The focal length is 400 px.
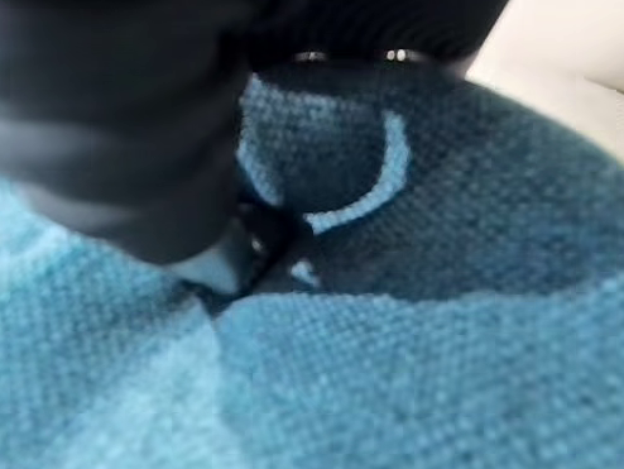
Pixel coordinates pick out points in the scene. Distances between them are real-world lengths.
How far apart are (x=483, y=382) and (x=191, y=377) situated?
0.06 metres

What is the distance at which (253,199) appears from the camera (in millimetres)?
92

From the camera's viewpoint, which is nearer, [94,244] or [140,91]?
[140,91]

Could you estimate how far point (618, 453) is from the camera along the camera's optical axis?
0.06 m

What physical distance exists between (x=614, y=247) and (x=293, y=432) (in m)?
0.07

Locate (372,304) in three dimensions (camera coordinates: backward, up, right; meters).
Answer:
(-0.083, -0.015, 0.013)

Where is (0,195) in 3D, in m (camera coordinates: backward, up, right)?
(-0.092, 0.009, -0.071)

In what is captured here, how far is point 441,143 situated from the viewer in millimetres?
82

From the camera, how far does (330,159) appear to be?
83 mm

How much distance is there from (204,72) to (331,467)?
6.6 cm

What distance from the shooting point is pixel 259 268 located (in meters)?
0.09

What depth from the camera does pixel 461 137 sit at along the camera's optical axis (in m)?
0.08

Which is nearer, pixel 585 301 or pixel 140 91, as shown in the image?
pixel 140 91

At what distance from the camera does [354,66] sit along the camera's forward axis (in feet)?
0.27

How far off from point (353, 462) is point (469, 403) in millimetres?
23

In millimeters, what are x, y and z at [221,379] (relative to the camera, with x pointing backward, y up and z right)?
(-87, -32, -20)

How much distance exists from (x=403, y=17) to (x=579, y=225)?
0.05 meters

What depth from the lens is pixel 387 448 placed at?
0.07m

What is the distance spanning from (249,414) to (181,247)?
0.121 ft

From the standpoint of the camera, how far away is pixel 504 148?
0.267 ft
